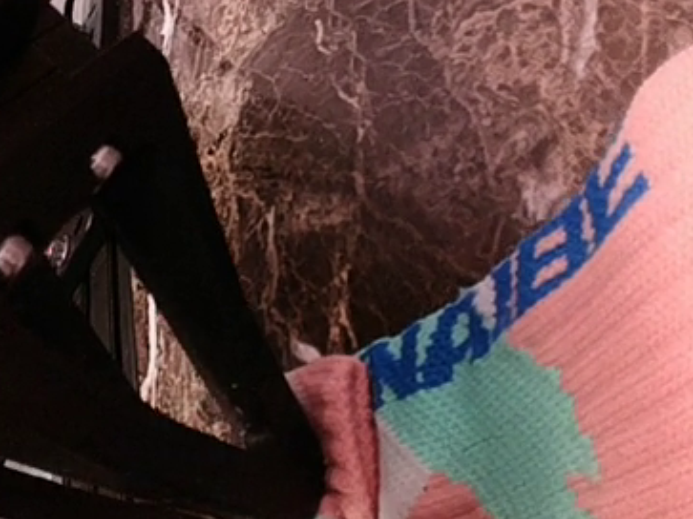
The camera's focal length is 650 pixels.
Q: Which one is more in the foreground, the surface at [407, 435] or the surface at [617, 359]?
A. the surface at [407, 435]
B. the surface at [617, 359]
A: B.
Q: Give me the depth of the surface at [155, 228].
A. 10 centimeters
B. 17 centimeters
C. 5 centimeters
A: A.
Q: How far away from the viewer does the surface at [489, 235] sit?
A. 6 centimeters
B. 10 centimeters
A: B.
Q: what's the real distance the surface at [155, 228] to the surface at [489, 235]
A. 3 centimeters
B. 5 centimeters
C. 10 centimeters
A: B.
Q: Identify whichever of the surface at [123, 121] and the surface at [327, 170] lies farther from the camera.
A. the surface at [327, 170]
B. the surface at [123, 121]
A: A.
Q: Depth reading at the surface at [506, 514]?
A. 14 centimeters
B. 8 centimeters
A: B.
